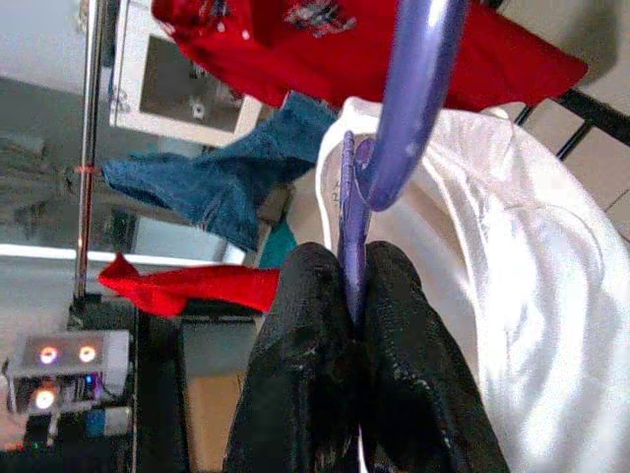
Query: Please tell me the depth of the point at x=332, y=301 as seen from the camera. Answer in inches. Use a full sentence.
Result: The camera sees the point at x=332, y=301 at a depth of 2.7 in.
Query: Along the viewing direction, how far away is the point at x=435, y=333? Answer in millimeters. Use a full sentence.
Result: The point at x=435, y=333 is at a depth of 64 mm.
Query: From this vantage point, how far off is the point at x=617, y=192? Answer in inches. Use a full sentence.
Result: The z-distance from the camera to the point at x=617, y=192 is 28.1 in.
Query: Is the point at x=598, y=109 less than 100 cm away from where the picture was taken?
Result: yep
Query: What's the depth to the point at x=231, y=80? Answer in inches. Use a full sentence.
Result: From where the picture was taken, the point at x=231, y=80 is about 26.8 in away.
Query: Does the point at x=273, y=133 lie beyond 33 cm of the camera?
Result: yep
